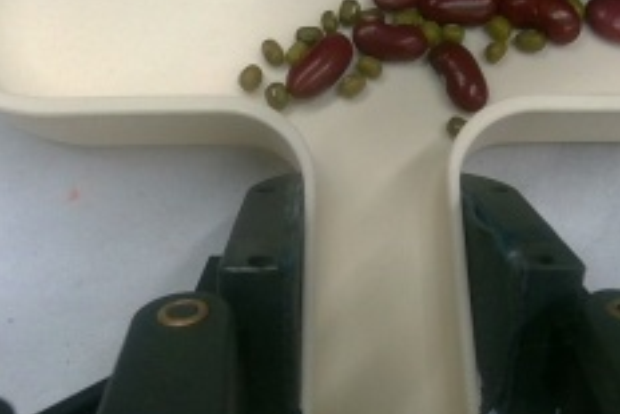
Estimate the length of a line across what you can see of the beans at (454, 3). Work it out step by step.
Actual size ≈ 1.4 cm
Endpoints: (423, 2), (495, 6)
Apparent size = √((495 − 423)² + (6 − 2)²) = 72 px
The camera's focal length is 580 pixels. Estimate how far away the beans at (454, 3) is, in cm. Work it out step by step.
Depth = focal length × actual size ÷ apparent size = 580 × 1.4 ÷ 72 = 11.3 cm
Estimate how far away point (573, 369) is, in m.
0.067
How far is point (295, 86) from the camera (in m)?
0.105
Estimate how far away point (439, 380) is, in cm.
9.6
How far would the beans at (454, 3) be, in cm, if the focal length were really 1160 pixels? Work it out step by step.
Depth = focal length × actual size ÷ apparent size = 1160 × 1.4 ÷ 72 = 22.6 cm
